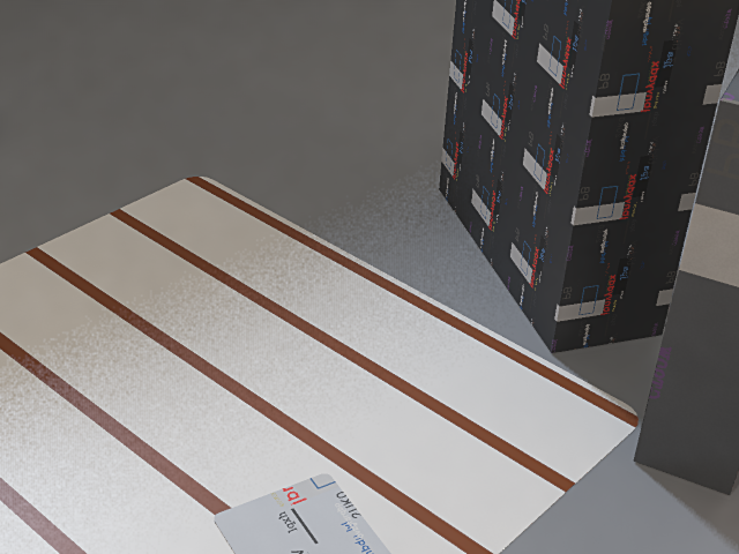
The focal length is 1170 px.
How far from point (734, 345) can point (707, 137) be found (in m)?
0.109

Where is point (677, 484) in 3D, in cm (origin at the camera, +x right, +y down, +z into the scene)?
(13.1, 8.8, 50.1)

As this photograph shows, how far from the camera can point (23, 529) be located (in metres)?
0.462

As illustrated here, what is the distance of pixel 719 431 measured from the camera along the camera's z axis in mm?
482

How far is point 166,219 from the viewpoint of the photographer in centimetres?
65.3

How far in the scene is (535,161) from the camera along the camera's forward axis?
55.7 centimetres

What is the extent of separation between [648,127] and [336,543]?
0.221m

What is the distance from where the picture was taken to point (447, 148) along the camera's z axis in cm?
66.9

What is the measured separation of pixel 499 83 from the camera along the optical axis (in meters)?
0.585

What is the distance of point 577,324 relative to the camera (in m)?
0.564

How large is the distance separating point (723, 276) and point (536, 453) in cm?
11.9

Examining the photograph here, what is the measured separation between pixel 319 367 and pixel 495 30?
0.188 meters

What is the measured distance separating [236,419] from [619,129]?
0.689 ft

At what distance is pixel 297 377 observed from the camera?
546 millimetres

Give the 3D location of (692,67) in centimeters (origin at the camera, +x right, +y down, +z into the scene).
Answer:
(13.6, -8.8, 49.7)

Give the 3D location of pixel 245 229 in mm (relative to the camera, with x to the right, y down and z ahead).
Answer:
(-69, -27, 649)

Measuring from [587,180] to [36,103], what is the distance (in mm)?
406

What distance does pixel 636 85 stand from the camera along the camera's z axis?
0.494m
